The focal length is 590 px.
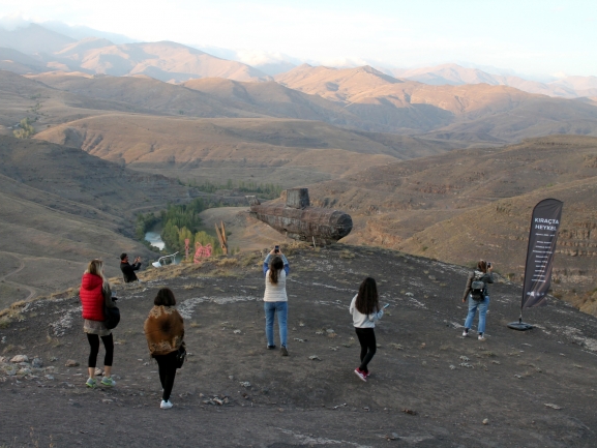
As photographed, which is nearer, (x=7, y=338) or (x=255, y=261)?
(x=7, y=338)

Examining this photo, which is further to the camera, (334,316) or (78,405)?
(334,316)

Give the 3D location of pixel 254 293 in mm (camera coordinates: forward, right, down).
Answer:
(17815, -1357, 2113)

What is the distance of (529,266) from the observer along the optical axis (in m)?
18.4

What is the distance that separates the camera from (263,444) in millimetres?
8091

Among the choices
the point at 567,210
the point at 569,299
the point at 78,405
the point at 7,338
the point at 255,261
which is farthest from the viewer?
the point at 567,210

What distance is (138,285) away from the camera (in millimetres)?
17444

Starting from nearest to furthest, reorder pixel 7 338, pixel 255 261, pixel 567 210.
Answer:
pixel 7 338 → pixel 255 261 → pixel 567 210

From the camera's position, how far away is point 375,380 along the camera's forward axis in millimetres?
11378

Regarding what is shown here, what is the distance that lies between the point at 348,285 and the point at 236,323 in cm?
668

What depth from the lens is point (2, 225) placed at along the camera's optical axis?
6174 centimetres

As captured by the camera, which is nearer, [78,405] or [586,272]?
[78,405]

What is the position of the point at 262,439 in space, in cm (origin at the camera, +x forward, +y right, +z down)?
(826, -51, 304)

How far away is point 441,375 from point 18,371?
828cm

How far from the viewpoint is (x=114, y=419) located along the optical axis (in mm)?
8364

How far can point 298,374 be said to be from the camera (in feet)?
36.9

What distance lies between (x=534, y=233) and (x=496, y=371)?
21.0 feet

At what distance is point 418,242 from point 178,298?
129 ft

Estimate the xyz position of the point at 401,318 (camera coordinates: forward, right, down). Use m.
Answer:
(17.35, 3.05, 2.78)

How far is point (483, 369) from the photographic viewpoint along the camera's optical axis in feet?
44.0

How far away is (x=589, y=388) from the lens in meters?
13.0

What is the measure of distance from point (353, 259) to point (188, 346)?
1189cm

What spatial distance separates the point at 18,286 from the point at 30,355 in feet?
108
